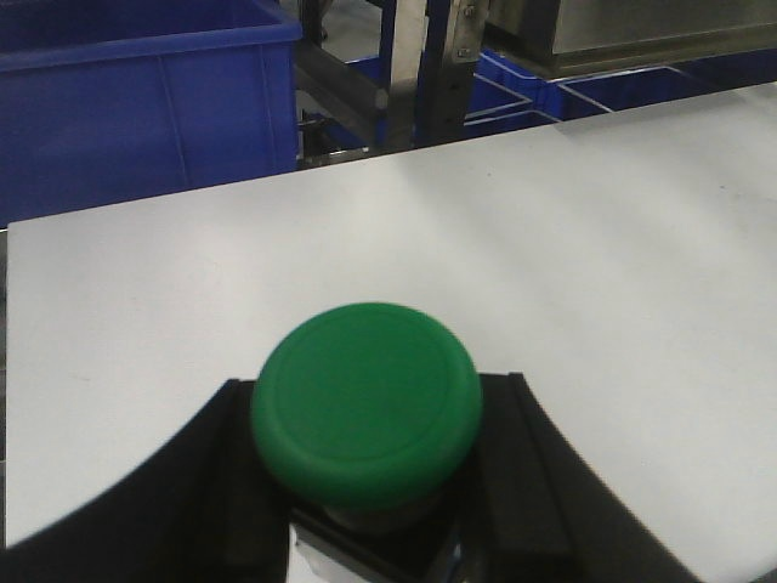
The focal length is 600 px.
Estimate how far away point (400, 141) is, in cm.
76.4
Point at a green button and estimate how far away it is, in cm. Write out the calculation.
Location: (366, 406)
Edges: (251, 406), (481, 406)
Size in pixels = 481 − 251 = 230 px
Physical size ≈ 3.7 cm
Depth = focal length × physical size ÷ size in pixels = 600 × 3.7 ÷ 230 = 9.7 cm
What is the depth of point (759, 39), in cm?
73.9
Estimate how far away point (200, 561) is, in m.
0.07
